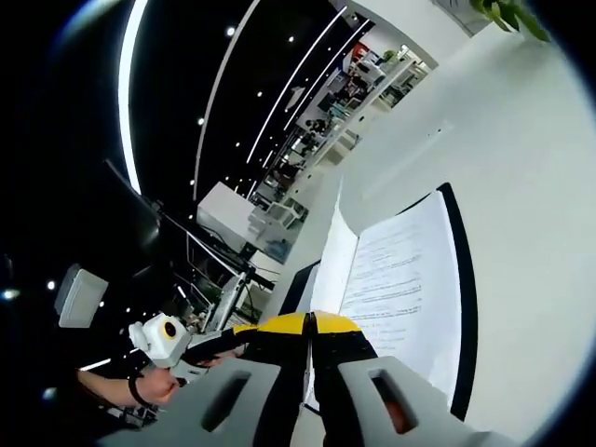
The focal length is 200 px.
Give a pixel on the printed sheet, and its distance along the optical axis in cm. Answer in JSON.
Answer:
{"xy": [399, 269], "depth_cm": 22.5}

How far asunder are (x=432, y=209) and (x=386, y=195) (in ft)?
0.530

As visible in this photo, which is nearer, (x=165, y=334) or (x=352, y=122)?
(x=165, y=334)

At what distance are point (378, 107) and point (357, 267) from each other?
240.3 centimetres

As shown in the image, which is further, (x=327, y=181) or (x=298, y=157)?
(x=298, y=157)

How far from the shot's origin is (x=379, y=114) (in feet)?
6.119

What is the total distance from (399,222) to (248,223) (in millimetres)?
4547

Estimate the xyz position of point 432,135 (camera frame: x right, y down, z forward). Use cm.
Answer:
(27.5, -20.0, 33.0)

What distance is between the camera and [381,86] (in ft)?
6.339

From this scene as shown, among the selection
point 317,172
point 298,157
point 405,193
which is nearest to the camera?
point 405,193

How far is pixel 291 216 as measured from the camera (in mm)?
3500

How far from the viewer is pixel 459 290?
134 mm

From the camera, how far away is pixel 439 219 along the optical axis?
0.210 metres

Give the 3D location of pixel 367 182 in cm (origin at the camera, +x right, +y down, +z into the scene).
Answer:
(17.4, -13.0, 53.4)

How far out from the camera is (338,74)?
12.404 ft

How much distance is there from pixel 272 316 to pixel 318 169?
2.412 m

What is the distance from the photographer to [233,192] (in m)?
4.898

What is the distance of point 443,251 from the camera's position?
178 millimetres
